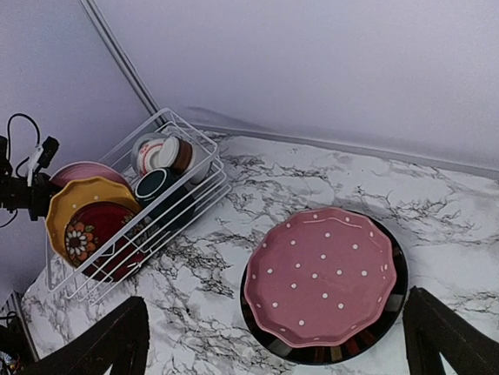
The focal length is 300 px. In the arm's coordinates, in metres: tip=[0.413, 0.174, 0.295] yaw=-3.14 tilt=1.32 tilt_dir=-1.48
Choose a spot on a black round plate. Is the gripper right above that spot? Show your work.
Black round plate: pixel (316, 355)
Going straight down, the gripper lands: below the image
Error right in the image ~ -0.036 m
Error up in the image ~ 0.038 m
Image right, in the arm's axes = (cos(yaw), sin(yaw)) = (cos(-3.14), sin(-3.14)) = (-1.000, -0.002)
Image up, in the arm's axes = (-sin(yaw), cos(yaw)) = (0.002, -1.000)
Move = error right * image right + error up * image up = -0.036 * (-1.000, -0.002) + 0.038 * (0.002, -1.000) = (0.036, -0.038) m
New position = tip + move = (0.413, 0.174) + (0.036, -0.038) = (0.449, 0.136) m
Distance to move = sqrt(0.036**2 + (-0.038)**2) = 0.052 m
Lined up (within 0.02 m)? 0.052 >= 0.02, so no
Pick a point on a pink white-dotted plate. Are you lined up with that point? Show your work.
Pink white-dotted plate: pixel (322, 279)
Going straight down, the gripper lands: below the image
Error right in the image ~ -0.020 m
Error up in the image ~ 0.135 m
Image right, in the arm's axes = (cos(yaw), sin(yaw)) = (cos(-3.14), sin(-3.14)) = (-1.000, -0.002)
Image up, in the arm's axes = (-sin(yaw), cos(yaw)) = (0.002, -1.000)
Move = error right * image right + error up * image up = -0.020 * (-1.000, -0.002) + 0.135 * (0.002, -1.000) = (0.020, -0.135) m
New position = tip + move = (0.413, 0.174) + (0.020, -0.135) = (0.433, 0.039) m
Distance to move = sqrt(0.020**2 + (-0.135)**2) = 0.136 m
Lined up (within 0.02 m)? 0.136 >= 0.02, so no
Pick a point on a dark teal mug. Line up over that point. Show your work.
Dark teal mug: pixel (157, 181)
Going straight down, the gripper lands: below the image
Error right in the image ~ -0.265 m
Error up in the image ~ 0.309 m
Image right, in the arm's axes = (cos(yaw), sin(yaw)) = (cos(-3.14), sin(-3.14)) = (-1.000, -0.002)
Image up, in the arm's axes = (-sin(yaw), cos(yaw)) = (0.002, -1.000)
Move = error right * image right + error up * image up = -0.265 * (-1.000, -0.002) + 0.309 * (0.002, -1.000) = (0.266, -0.308) m
New position = tip + move = (0.413, 0.174) + (0.266, -0.308) = (0.679, -0.134) m
Distance to move = sqrt(0.266**2 + (-0.308)**2) = 0.407 m
Lined up before moving (within 0.02 m)? 0.407 >= 0.02, so no
